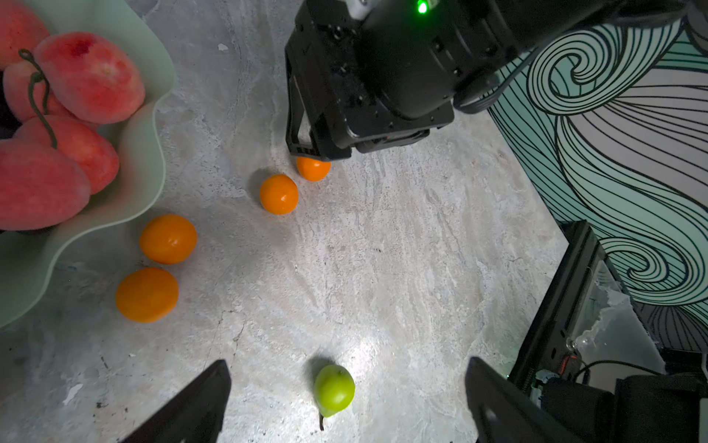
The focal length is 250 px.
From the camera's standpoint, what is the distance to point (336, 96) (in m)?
0.115

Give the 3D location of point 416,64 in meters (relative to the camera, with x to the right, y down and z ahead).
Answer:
(0.030, -0.067, 0.109)

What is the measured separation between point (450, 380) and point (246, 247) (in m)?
0.245

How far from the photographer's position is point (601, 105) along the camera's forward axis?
1.179 feet

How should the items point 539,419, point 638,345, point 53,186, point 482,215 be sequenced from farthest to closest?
point 638,345 > point 482,215 > point 53,186 > point 539,419

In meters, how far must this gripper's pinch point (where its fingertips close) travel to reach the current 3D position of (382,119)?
0.111

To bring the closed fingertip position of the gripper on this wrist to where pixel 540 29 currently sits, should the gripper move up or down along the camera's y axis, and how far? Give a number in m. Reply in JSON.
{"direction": "up", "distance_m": 0.114}

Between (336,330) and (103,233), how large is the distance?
0.188m

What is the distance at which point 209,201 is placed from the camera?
20.5cm

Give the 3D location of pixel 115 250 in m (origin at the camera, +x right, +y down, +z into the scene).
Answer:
(-0.164, 0.015, 0.174)

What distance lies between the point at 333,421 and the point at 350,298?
0.312ft

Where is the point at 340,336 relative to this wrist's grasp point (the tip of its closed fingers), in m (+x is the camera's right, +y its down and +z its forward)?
(-0.007, 0.042, 0.132)

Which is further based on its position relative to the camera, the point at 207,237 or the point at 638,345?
the point at 638,345

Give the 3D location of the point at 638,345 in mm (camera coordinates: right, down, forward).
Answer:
(497, 188, 425)

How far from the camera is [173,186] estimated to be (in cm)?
19.7

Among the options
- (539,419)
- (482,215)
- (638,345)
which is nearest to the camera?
(539,419)

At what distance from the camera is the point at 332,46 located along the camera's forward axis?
0.385 ft

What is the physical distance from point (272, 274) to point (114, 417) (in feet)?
0.413

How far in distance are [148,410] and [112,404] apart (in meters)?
0.021

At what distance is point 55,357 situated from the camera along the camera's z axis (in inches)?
6.01

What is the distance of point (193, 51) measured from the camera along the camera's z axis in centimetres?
22.4

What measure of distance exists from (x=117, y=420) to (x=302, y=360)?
0.396 feet

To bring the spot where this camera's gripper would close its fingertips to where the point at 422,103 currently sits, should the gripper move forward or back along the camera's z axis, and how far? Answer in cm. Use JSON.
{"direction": "forward", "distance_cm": 3.1}

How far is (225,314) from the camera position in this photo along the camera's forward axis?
0.194 m

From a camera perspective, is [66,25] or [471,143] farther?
[471,143]

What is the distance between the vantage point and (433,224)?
299 mm

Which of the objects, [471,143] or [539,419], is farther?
[471,143]
